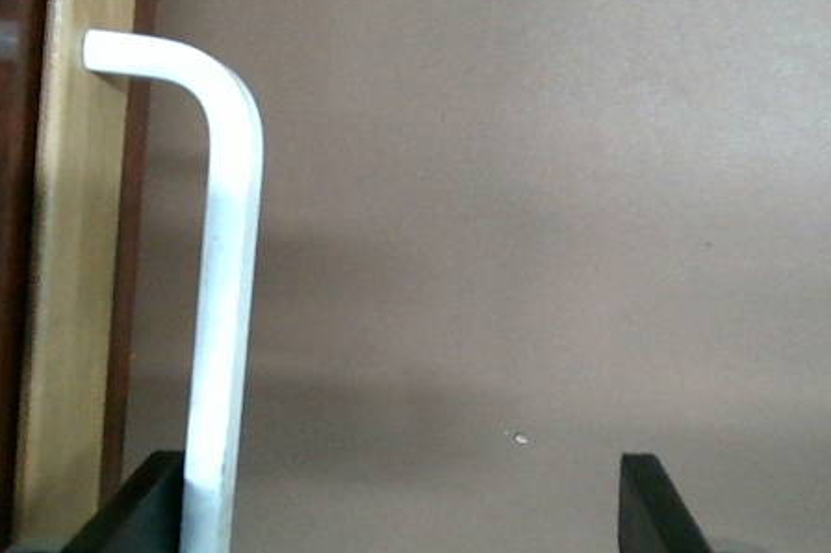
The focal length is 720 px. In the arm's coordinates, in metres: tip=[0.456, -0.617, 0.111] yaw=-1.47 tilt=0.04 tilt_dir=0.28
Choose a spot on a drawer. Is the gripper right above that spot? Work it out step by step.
Drawer: at (73, 232)
Spot straight below the gripper: (429, 361)
Gap right in the picture ≈ -0.060 m
Gap up in the picture ≈ 0.062 m
Picture right, in the arm's axes = (cos(yaw), sin(yaw)) = (cos(-1.47), sin(-1.47)) = (0.101, -0.995)
Picture up, in the arm's axes = (-sin(yaw), cos(yaw)) = (0.995, 0.101)
Move = gap right · picture right + gap up · picture up = -0.060 · (0.101, -0.995) + 0.062 · (0.995, 0.101) = (0.056, 0.066) m
New position = tip + move = (0.456, -0.617) + (0.056, 0.066) = (0.512, -0.551) m
Distance to move = √(0.056² + 0.066²) = 0.087 m
Lined up (within 0.02 m)? 0.087 ≥ 0.02, so no
